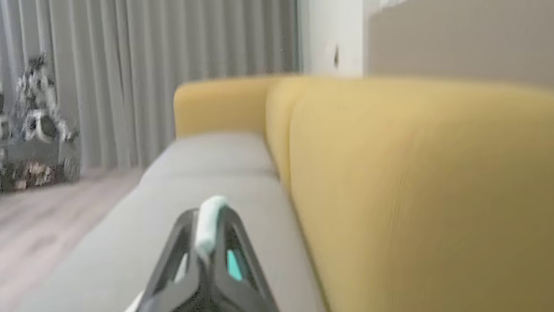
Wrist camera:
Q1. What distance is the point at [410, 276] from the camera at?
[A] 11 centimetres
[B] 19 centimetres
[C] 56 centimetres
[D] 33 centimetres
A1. C

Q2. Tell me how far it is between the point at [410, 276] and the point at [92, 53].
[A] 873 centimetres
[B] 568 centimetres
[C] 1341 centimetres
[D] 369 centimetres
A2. D

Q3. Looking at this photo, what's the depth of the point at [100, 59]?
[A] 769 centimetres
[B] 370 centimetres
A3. B

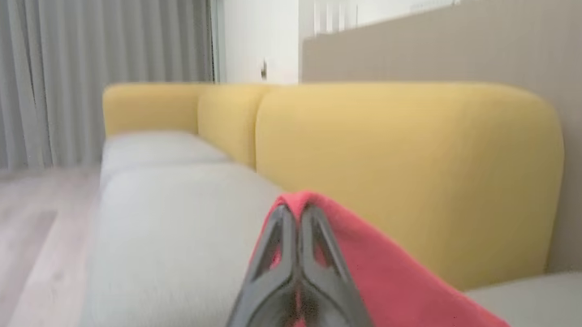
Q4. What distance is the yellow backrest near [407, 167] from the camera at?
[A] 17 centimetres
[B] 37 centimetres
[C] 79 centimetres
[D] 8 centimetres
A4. C

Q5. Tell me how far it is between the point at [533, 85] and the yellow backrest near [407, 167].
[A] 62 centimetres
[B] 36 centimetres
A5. B

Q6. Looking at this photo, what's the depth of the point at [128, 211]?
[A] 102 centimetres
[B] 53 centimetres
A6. A

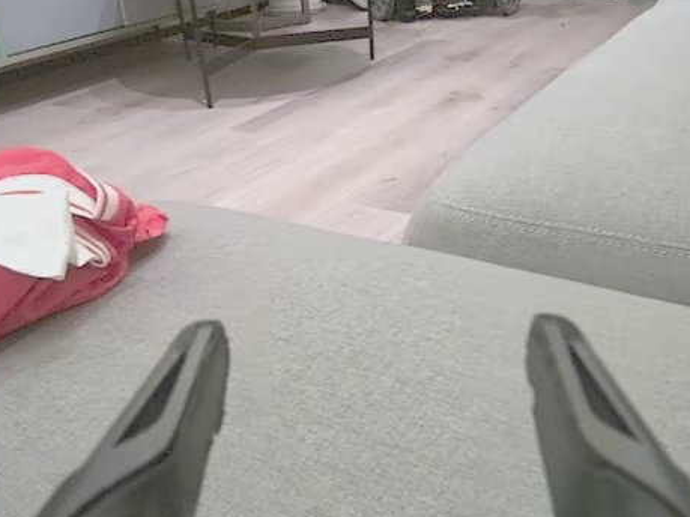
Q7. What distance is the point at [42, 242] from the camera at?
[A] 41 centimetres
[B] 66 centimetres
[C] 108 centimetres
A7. A

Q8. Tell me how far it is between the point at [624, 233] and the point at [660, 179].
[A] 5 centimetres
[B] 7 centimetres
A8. B

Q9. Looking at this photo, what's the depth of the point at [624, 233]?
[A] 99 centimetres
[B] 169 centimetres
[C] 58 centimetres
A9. C

